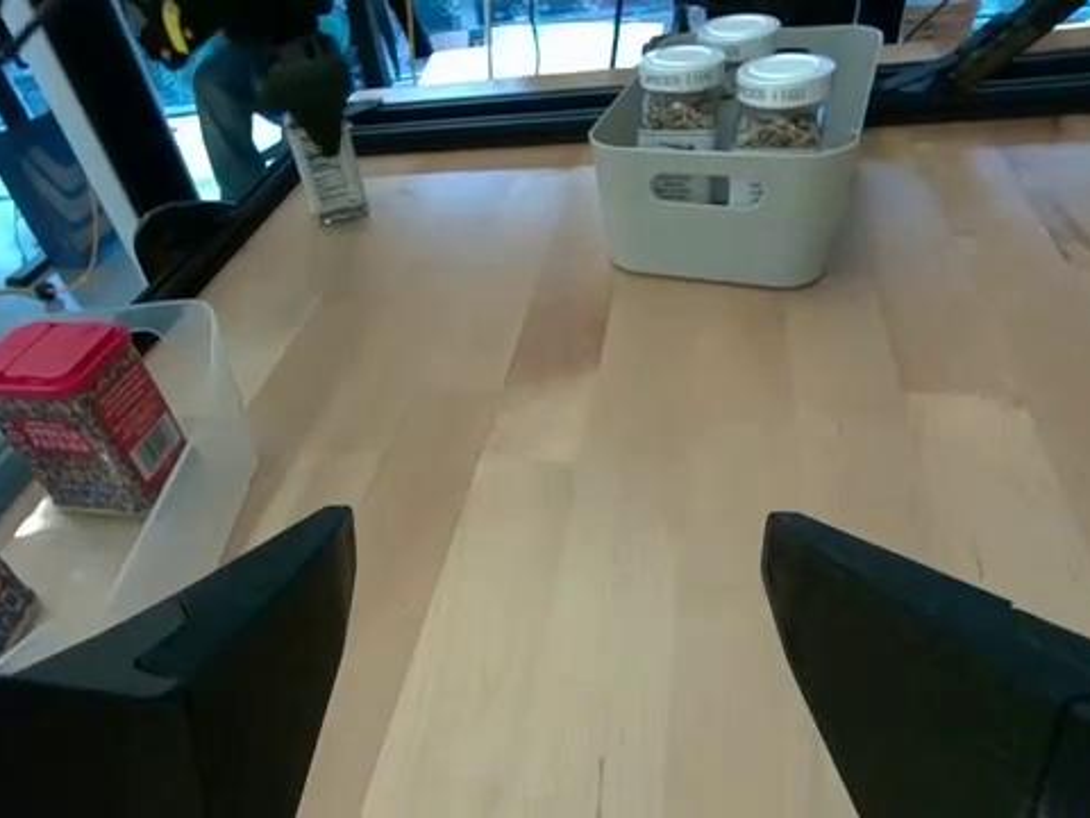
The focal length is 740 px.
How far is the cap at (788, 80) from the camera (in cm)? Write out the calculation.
Real span ≈ 4.3 cm
Edge pixels: (736, 80), (832, 80)
Apparent span = 832 − 736 = 96 px
Distance = focal length × real span ÷ apparent span = 740 × 4.3 ÷ 96 = 33.1 cm
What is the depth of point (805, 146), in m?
0.360
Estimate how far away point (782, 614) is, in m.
0.098
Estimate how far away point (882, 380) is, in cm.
33.9
